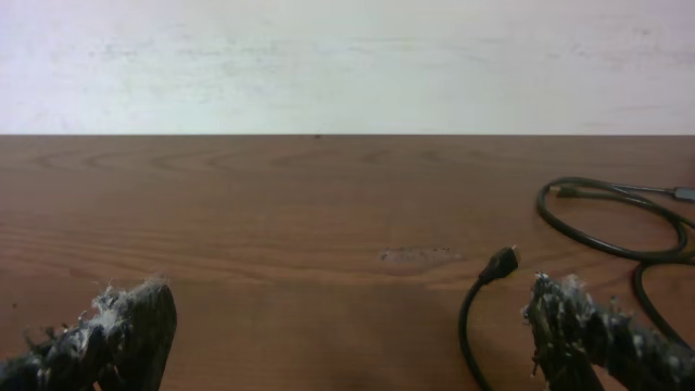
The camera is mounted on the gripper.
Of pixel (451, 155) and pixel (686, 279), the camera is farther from pixel (451, 155).
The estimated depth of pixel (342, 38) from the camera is 0.537 m.
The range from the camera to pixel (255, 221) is 0.413 m.
